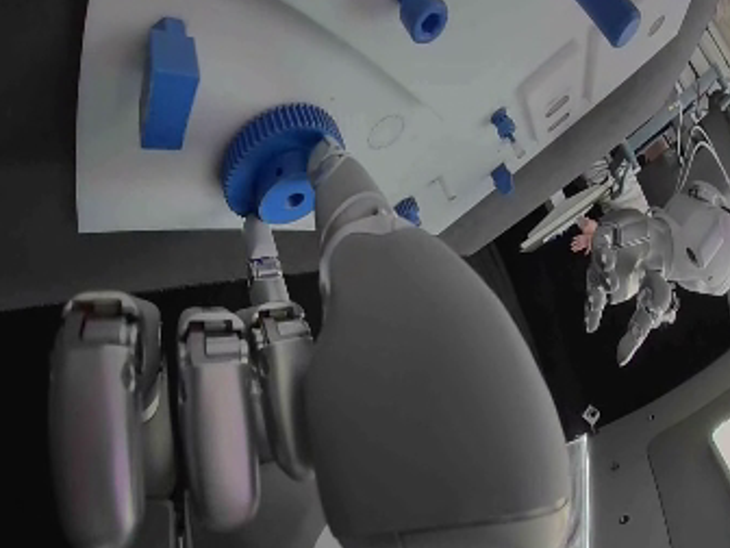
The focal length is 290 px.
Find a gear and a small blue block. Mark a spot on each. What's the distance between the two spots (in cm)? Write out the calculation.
Gear: at (270, 168), depth ≈ 11.5 cm
Small blue block: at (168, 85), depth ≈ 5.7 cm
Difference in the image plane ≈ 1.3 cm
Depth difference = 11.5 - 5.7 = 5.8 cm
Total distance = √(difference in the image plane² + depth difference²) = √(1.3² + 5.8²) = 5.9 cm
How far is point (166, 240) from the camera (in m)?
0.153
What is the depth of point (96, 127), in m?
0.076
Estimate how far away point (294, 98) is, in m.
0.109
